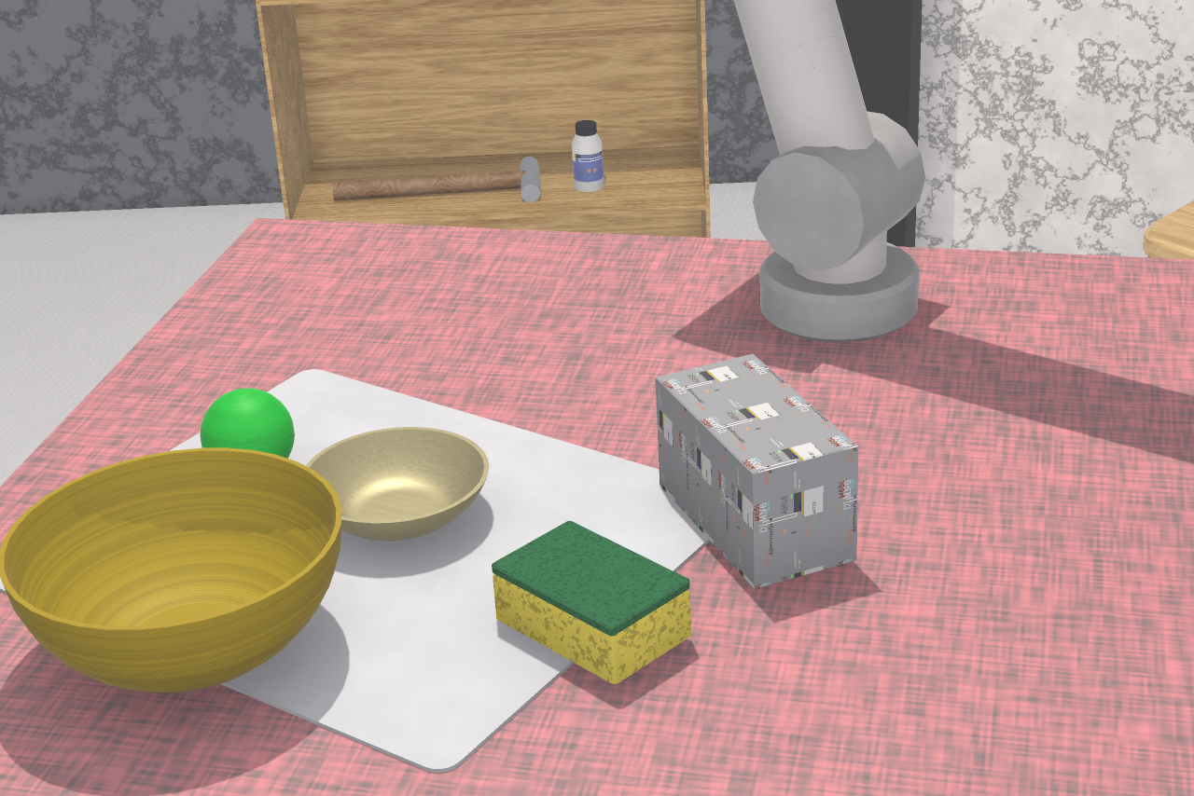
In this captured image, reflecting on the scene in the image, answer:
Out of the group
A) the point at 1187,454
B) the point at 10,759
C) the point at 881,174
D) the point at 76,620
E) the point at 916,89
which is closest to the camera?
the point at 10,759

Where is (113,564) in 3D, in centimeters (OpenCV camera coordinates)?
(-26.6, 9.2, 107.1)

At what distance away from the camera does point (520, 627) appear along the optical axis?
1032mm

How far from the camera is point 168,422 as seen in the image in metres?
1.271

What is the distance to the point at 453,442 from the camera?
3.838 ft

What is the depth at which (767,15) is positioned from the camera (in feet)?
4.145

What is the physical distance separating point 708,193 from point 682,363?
138.3cm

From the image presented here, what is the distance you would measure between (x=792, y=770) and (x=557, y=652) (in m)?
0.150

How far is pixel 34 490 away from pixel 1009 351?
637 millimetres

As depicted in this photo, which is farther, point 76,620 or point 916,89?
point 916,89

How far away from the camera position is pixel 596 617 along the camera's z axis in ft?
3.219

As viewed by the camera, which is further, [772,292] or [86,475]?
[772,292]

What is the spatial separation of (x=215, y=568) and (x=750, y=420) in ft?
1.014

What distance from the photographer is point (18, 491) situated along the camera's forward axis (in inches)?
47.31

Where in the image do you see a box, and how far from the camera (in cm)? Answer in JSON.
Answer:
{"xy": [757, 470], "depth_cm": 102.8}

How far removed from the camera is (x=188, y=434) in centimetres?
125.5

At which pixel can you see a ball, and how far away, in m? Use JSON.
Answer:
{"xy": [248, 423], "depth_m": 1.160}

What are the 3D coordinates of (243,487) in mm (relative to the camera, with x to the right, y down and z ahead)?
(-197, 50, 1085)

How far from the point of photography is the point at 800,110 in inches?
50.42
